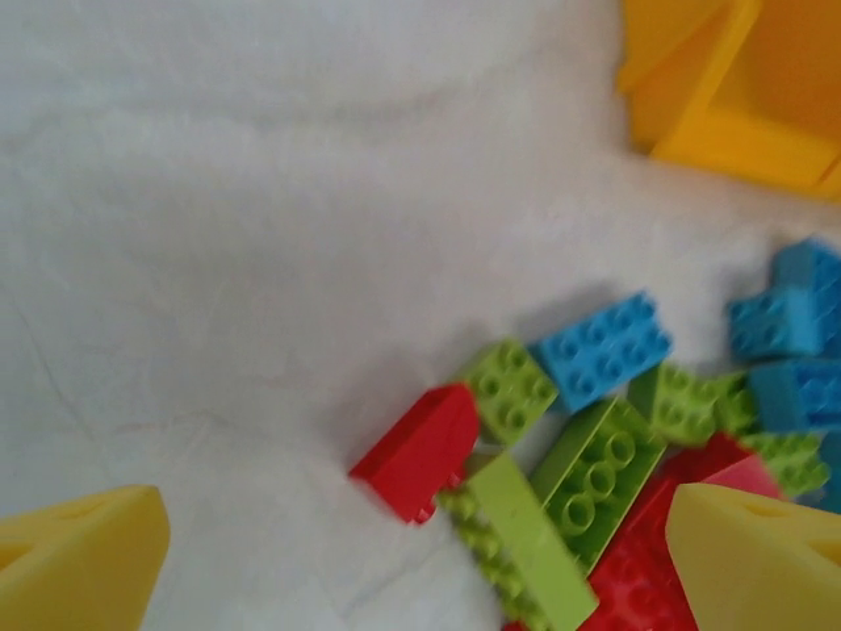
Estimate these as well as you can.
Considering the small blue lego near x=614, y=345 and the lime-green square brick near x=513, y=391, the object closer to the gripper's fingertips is the lime-green square brick.
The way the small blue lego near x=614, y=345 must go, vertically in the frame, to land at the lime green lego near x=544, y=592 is down.
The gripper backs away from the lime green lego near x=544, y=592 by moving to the left.
